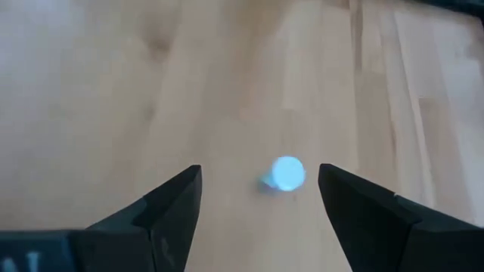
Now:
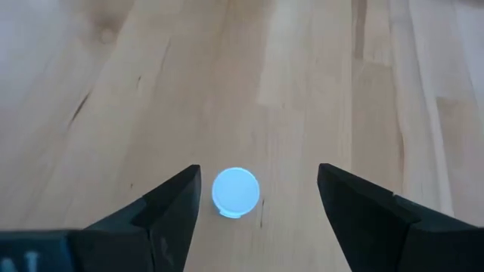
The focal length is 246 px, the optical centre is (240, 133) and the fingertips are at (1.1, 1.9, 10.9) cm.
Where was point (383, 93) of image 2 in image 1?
[379, 97]
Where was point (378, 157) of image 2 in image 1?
[376, 154]
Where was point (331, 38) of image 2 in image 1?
[336, 51]
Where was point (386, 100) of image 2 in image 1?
[381, 104]
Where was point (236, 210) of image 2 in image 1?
[289, 185]
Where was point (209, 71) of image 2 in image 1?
[243, 79]
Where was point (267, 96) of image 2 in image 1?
[288, 101]
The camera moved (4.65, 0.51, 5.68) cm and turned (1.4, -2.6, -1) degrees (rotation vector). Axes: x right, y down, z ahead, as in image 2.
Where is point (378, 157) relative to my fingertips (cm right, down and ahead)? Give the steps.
Match in image 1: (376, 154)
Lens distortion: small
Corrected for the turn = (376, 154) rotated by (-1.4, 2.6, 1) degrees = (391, 163)
Shift in x = 391 - 378 = 13 px
Pixels from centre = 391 - 240 = 151 px
Depth = (focal length · move right - pixels from centre · move ahead) / shift = (246 · 4.65 - 151 · 5.68) / 13 = (1143.9 - 857.68) / 13 = 286.22 / 13 = 22.0 cm
Right of the camera = (x - centre x) · depth / focal length = (378 - 240) · 22.0 / 246 = 12.3 cm
Down from the camera = (y - centre y) · depth / focal length = (157 - 133) · 22.0 / 246 = 2.1 cm
Offset = (right, down, depth) - fingertips = (12.3, 2.1, 22.0) - (1.1, 1.9, 10.9) = (11.2, 0.2, 11.1) cm
If I closed now, would that point be between the fingertips? no
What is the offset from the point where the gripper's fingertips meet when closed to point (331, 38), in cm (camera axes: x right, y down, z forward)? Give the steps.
Match in image 1: (336, 51)
Lens distortion: small
Corrected for the turn = (336, 51) rotated by (-1.4, 2.6, 1) degrees = (350, 58)
Shift in y = 58 - 38 = 20 px
Pixels from centre = 58 - 133 = -75 px
Depth = (focal length · move down - pixels from centre · move ahead) / shift = (246 · 0.51 - (-75) · 5.68) / 20 = (125.46 - (-426)) / 20 = 551.46 / 20 = 27.6 cm
Right of the camera ≈ 10.3 cm
Down from the camera ≈ -10.8 cm
Offset = (right, down, depth) - fingertips = (10.3, -10.8, 27.6) - (1.1, 1.9, 10.9) = (9.2, -12.7, 16.7) cm
If I closed now, would that point be between the fingertips? no
